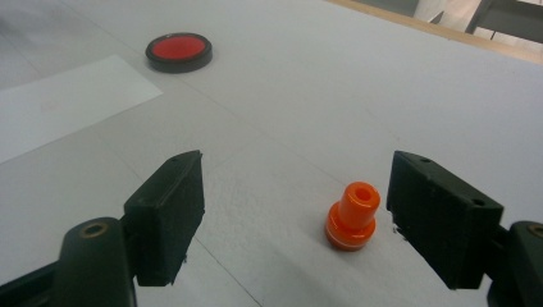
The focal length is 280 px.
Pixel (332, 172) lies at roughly 0.198 m from the camera.
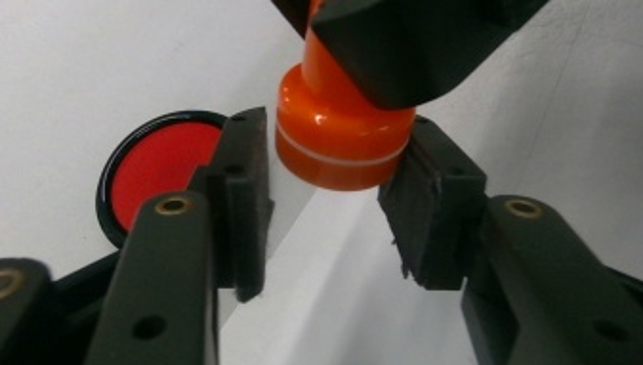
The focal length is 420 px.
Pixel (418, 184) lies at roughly 0.085 m from the camera.
